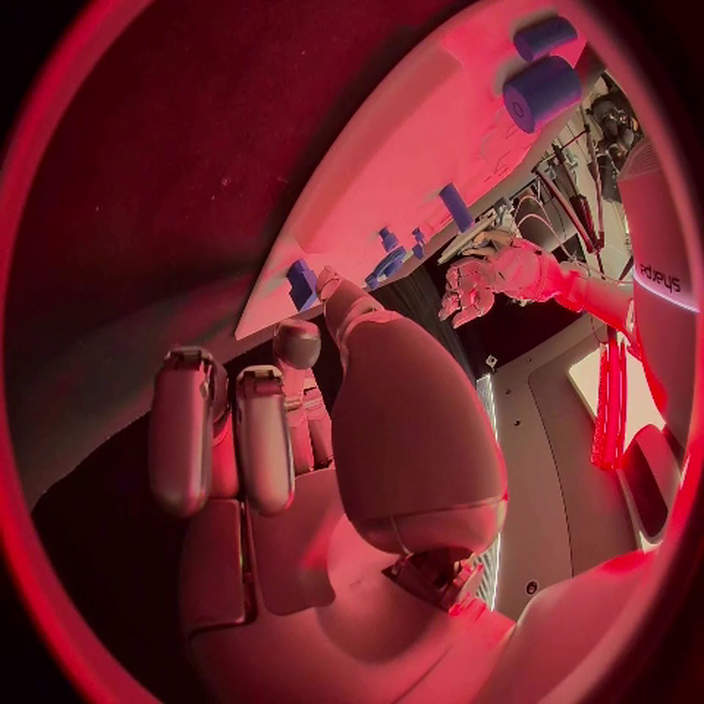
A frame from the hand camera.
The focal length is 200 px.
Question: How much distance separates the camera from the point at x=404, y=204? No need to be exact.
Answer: 0.13 metres

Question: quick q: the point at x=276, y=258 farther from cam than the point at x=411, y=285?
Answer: no

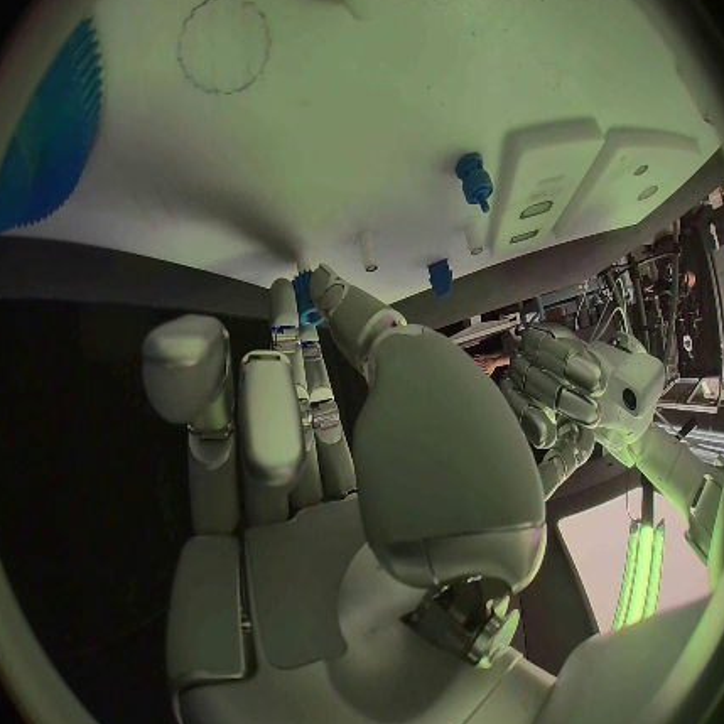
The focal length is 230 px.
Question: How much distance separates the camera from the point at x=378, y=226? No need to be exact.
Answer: 0.12 metres

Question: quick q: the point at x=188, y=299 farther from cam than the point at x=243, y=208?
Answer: yes

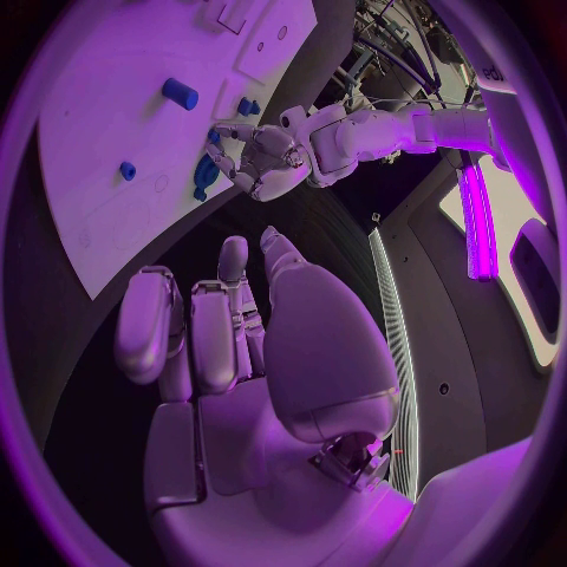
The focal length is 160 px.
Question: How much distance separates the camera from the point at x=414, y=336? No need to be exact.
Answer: 1.11 metres

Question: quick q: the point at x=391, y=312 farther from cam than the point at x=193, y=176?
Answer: yes

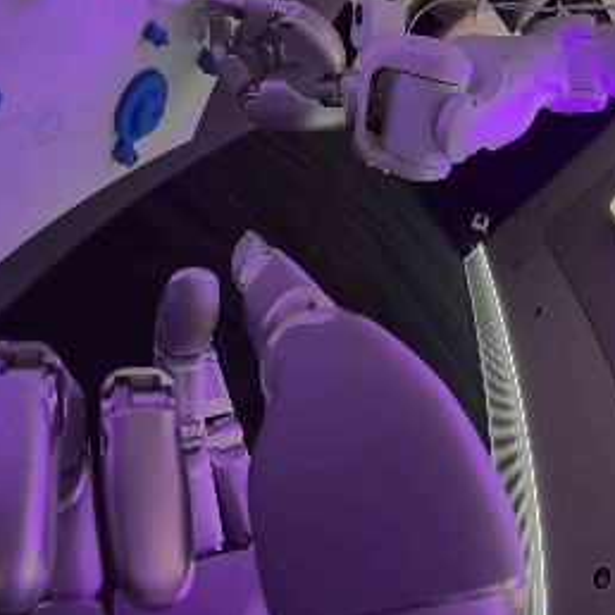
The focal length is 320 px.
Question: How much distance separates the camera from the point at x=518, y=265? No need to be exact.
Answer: 2.22 metres

